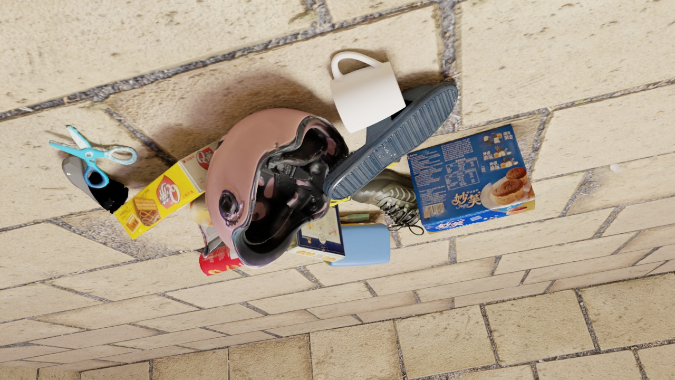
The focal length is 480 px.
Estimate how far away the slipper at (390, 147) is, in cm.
76.3
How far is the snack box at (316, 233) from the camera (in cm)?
102.7
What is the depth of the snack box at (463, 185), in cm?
92.0
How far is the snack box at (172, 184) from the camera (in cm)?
84.4
